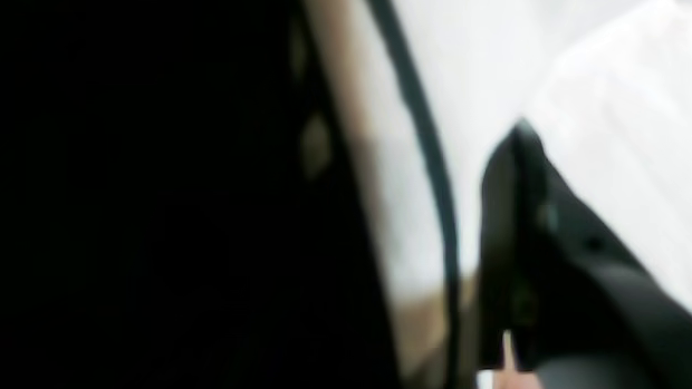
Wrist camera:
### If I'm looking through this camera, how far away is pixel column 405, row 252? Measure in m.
0.089

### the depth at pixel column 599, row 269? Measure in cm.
7.3

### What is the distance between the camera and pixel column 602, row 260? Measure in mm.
75

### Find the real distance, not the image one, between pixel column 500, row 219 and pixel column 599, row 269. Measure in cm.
2.3

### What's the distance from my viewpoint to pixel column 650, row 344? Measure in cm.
6.1

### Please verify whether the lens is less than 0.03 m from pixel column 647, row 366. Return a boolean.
false

